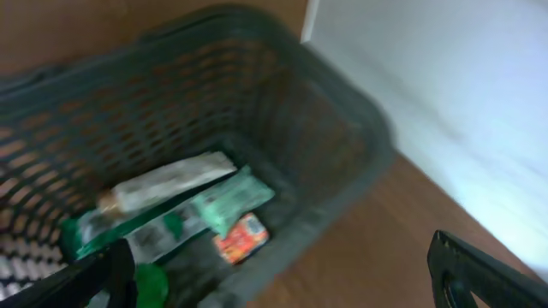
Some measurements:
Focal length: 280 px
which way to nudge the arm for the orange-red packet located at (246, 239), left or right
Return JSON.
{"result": "left"}

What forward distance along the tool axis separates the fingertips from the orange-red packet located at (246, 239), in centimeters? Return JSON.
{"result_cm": 27}

